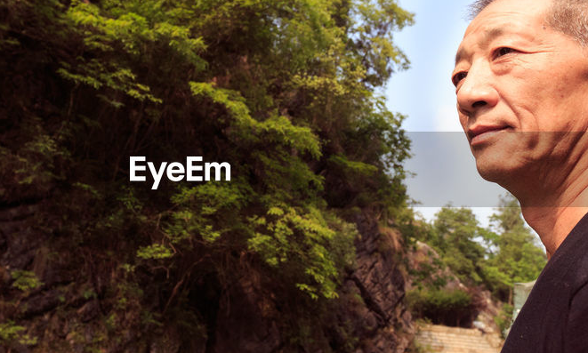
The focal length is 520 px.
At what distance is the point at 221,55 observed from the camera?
1071 centimetres

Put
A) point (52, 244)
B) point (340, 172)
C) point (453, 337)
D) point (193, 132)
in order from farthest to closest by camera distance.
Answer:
point (453, 337)
point (340, 172)
point (193, 132)
point (52, 244)

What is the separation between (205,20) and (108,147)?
342 cm

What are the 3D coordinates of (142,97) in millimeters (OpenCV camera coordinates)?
(-2633, -1375, 8825)

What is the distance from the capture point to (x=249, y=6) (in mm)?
9917

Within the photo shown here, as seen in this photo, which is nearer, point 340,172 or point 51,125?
point 51,125

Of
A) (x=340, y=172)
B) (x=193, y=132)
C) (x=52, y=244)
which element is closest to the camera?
(x=52, y=244)

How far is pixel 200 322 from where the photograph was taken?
38.3ft

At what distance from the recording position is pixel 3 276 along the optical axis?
332 inches

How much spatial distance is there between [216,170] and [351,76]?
451 cm

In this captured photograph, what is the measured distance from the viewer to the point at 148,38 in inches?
344

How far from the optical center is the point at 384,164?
15.6 meters

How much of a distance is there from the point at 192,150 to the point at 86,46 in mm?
3297

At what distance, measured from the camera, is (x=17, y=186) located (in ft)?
29.4

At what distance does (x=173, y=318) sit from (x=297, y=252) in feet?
9.64

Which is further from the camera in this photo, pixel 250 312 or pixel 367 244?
pixel 367 244

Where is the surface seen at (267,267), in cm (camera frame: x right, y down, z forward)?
(-62, 201, 1150)

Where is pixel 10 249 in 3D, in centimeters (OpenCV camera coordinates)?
(-488, 124, 870)

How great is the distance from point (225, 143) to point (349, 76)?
3.63m

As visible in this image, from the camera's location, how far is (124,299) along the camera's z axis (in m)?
9.70

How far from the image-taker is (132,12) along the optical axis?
29.4 ft

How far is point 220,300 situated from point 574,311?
12.3 m
